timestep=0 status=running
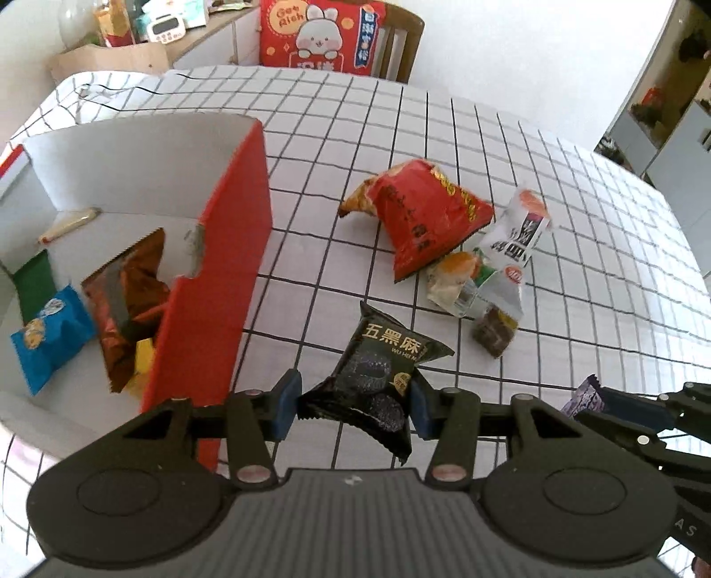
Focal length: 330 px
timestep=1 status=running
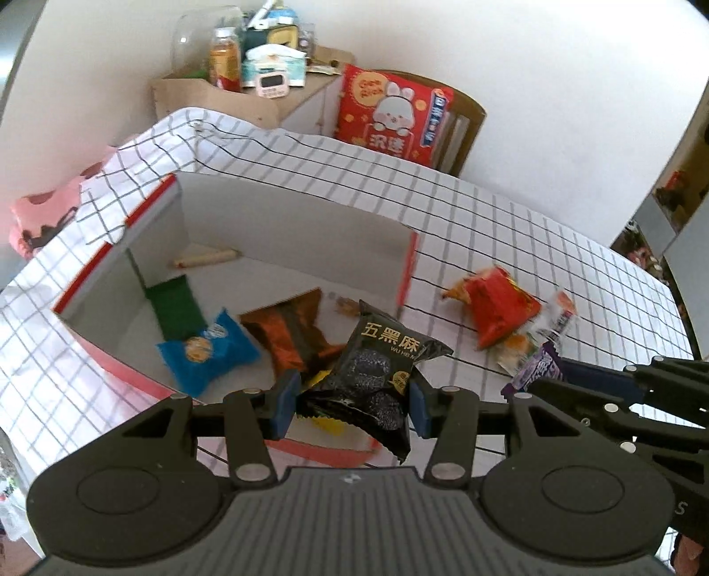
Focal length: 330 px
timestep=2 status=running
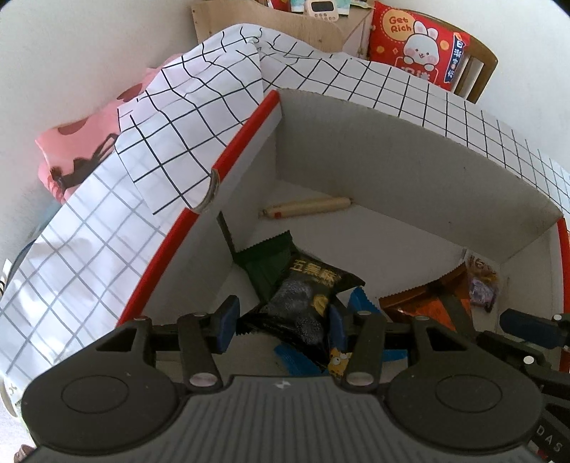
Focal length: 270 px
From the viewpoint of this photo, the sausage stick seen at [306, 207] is 247 mm away.
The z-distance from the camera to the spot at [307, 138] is 213 mm.
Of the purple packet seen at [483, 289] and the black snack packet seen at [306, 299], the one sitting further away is the purple packet.
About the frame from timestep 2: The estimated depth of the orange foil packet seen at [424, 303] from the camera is 177 mm.
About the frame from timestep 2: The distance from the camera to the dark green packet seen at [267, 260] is 218 mm.
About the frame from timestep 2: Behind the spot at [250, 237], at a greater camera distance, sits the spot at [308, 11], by 169 mm.
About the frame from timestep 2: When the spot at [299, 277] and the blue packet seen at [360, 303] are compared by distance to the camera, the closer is the spot at [299, 277].
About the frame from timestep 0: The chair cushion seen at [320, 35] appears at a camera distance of 708 mm.
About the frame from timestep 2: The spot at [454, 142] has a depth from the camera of 158 mm.
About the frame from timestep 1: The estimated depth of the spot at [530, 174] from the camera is 1075 mm.
